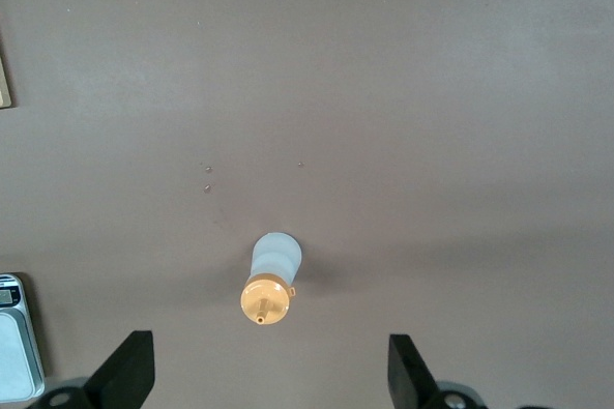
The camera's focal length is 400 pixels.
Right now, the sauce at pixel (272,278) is 27.6 cm from the gripper tips.
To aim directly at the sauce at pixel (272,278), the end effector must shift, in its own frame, down.
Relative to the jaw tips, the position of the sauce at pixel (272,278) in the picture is higher.
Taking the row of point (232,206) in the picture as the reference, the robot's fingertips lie below it.
